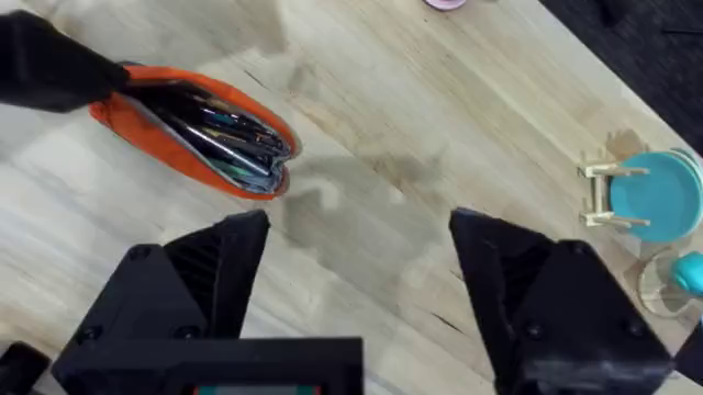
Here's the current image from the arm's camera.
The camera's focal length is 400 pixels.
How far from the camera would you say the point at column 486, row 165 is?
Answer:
Roughly 53.6 cm from the viewpoint.
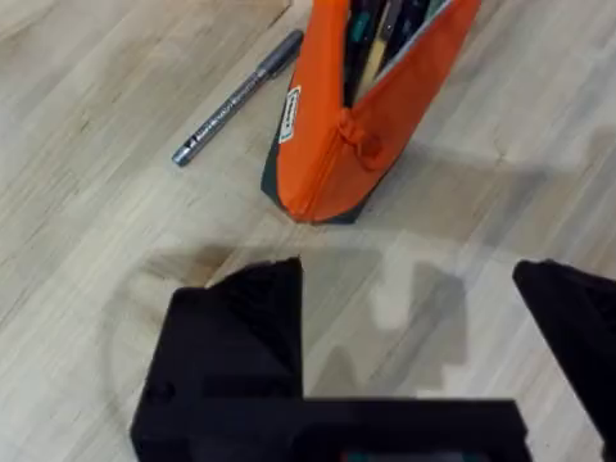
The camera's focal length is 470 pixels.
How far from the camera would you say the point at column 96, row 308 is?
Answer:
Roughly 33.2 cm from the viewpoint.
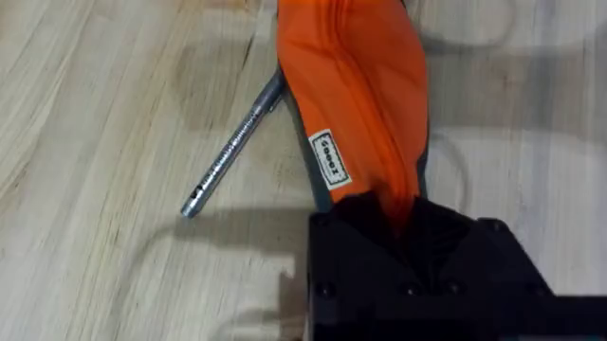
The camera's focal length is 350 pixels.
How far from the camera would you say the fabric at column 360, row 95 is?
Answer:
Roughly 17.4 cm from the viewpoint.
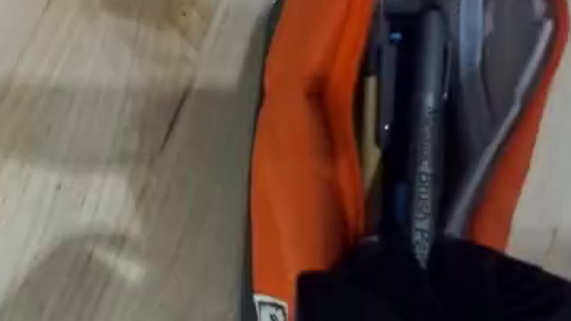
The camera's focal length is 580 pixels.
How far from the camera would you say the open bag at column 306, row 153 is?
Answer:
Roughly 20.3 cm from the viewpoint.
